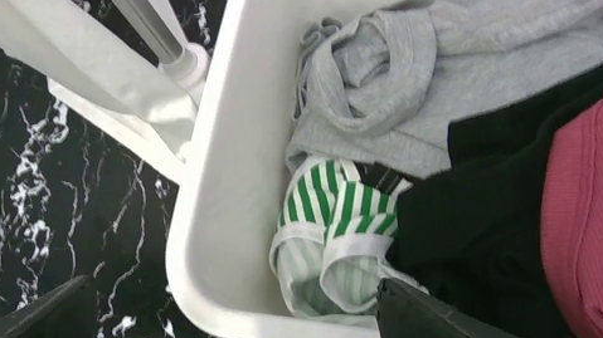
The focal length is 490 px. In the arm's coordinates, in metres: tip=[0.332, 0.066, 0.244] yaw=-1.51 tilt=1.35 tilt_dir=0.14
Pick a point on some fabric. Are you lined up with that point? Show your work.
Fabric: pixel (591, 179)
Going straight down, the gripper lands at: (283, 334)
Gap right in the image ≈ 0.128 m
Gap up in the image ≈ 0.054 m
Image right, in the arm's axes = (cos(yaw), sin(yaw)) = (cos(-1.51), sin(-1.51)) = (0.061, -0.998)
Image up, in the arm's axes = (-sin(yaw), cos(yaw)) = (0.998, 0.061)
Move = gap right * image right + gap up * image up = 0.128 * (0.061, -0.998) + 0.054 * (0.998, 0.061) = (0.062, -0.124) m
Goal = tip + move = (0.332, 0.066) + (0.062, -0.124) = (0.394, -0.058) m
Length of the move = sqrt(0.062^2 + (-0.124)^2) = 0.139 m
Lined up (within 0.02 m)? 0.139 >= 0.02, so no
